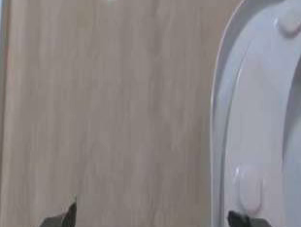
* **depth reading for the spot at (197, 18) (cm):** 80
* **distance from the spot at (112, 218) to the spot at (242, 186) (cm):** 40
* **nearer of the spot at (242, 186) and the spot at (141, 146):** spot at (242, 186)
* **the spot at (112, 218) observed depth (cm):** 73
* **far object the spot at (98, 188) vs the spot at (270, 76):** spot at (98, 188)
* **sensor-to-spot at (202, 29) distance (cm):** 80
